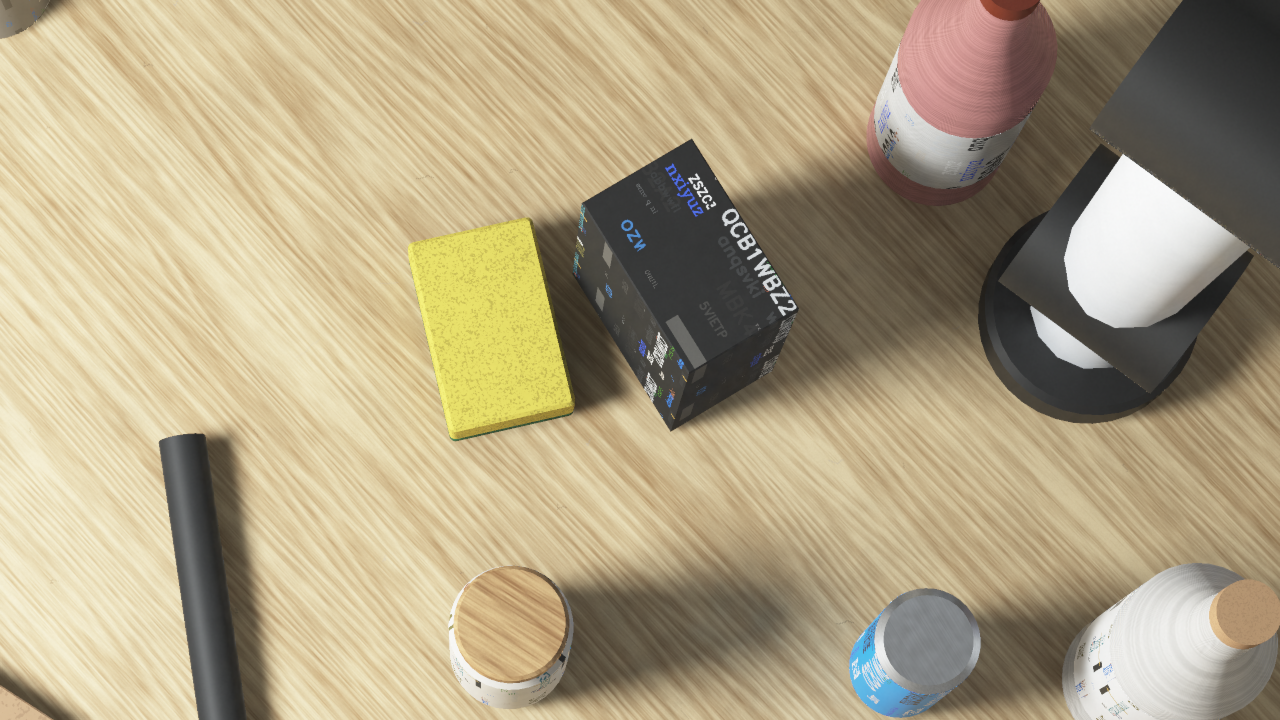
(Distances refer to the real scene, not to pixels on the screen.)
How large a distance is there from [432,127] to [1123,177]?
1.851 ft

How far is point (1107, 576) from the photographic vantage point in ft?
6.513

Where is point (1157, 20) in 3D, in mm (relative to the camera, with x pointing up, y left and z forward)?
(187, -285, 2045)

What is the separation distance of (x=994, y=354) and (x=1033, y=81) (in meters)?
0.203

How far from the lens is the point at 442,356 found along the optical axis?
195.8 centimetres

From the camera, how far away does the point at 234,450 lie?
197.7 cm

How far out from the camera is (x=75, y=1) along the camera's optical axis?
2019mm

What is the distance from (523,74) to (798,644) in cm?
34.4

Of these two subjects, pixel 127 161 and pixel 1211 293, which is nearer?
pixel 1211 293

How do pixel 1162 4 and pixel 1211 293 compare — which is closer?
pixel 1211 293

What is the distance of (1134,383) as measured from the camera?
1.970 meters

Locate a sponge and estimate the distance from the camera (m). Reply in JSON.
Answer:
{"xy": [491, 329], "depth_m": 1.962}

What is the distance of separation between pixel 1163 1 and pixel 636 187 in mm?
374

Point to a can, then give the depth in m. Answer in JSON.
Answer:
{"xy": [914, 653], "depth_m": 1.838}

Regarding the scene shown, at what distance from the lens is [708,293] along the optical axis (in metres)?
1.831

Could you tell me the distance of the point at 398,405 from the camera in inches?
78.16

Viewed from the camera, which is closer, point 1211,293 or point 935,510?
point 1211,293

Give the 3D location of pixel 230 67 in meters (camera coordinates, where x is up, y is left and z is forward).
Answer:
(0.159, 0.223, 2.016)

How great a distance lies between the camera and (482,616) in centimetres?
183.8
